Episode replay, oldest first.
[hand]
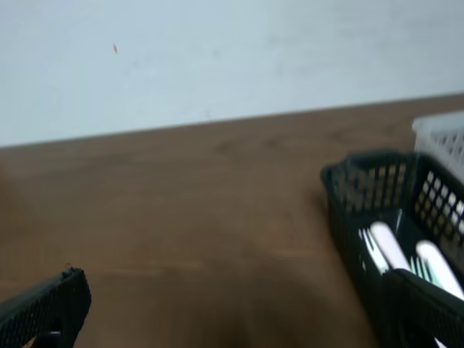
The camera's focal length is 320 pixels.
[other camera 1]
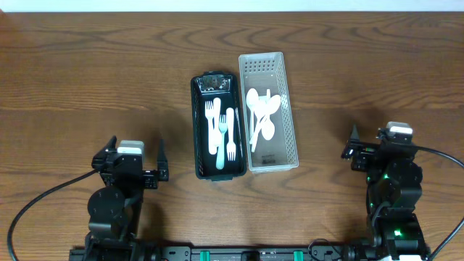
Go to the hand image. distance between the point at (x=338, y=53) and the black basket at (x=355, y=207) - 31 cm
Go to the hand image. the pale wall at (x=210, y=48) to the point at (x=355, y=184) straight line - 34 cm
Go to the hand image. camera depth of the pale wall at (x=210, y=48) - 55 cm
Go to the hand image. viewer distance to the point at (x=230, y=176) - 50 cm
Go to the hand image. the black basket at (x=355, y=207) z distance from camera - 39 cm
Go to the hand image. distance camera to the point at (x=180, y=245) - 40 cm
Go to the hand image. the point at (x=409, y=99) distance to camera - 62 cm
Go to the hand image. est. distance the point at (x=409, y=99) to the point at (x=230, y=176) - 40 cm
